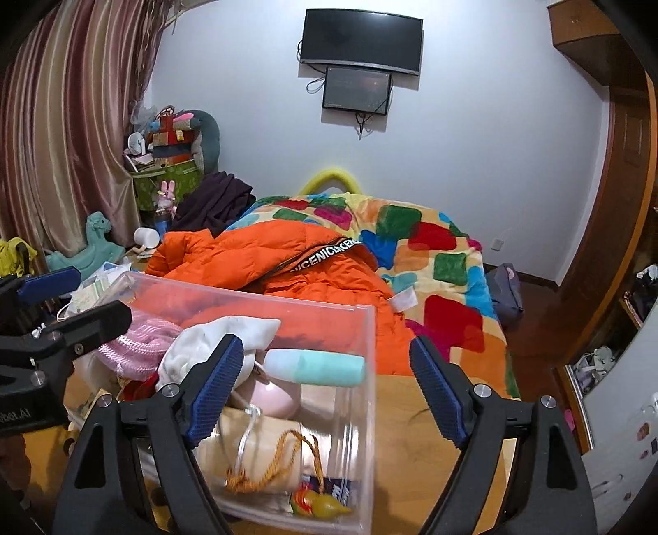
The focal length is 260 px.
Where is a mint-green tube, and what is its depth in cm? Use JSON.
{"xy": [315, 366], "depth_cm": 16.0}
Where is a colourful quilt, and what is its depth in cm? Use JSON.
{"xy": [432, 263], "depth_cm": 65.0}
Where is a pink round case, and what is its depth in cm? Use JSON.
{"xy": [272, 397], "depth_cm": 16.1}
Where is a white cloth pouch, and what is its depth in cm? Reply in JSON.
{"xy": [206, 342], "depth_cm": 13.2}
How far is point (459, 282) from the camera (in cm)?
59.2
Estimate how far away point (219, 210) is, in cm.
89.6
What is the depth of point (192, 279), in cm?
30.9
